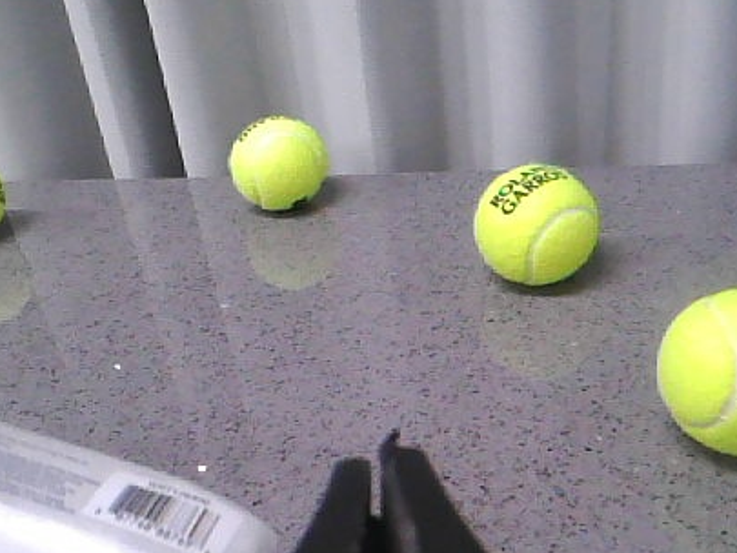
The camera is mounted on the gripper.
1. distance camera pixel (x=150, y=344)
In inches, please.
19.9
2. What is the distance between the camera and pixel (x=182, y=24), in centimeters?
67.8
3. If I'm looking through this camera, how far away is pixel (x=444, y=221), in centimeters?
60.2
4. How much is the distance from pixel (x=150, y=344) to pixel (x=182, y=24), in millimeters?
287
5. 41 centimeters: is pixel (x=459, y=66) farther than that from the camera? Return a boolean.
true
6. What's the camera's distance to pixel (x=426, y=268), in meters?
0.546
